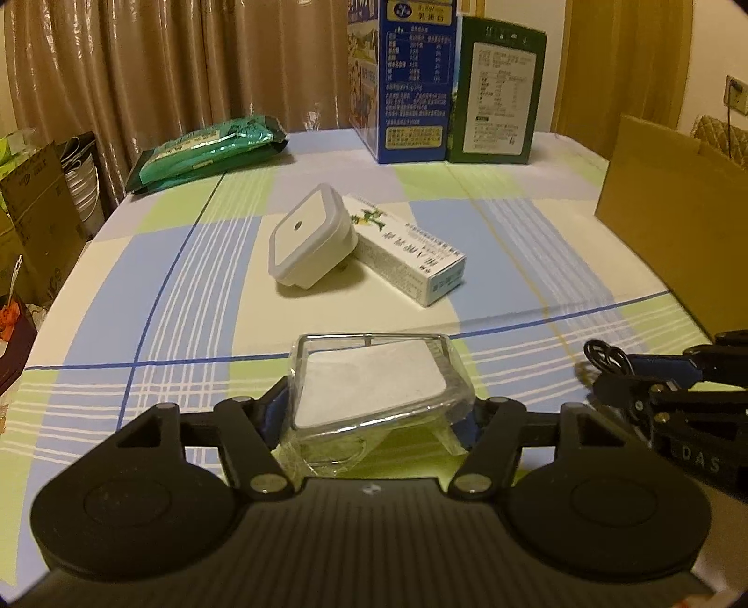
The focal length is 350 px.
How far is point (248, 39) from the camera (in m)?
0.906
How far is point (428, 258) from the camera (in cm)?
22.2
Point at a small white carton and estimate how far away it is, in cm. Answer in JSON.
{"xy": [424, 267], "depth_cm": 21.5}
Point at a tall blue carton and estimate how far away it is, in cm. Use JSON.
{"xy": [401, 45], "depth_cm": 30.5}
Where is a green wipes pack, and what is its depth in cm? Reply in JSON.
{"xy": [232, 144], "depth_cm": 37.3}
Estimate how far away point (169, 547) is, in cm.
3.8
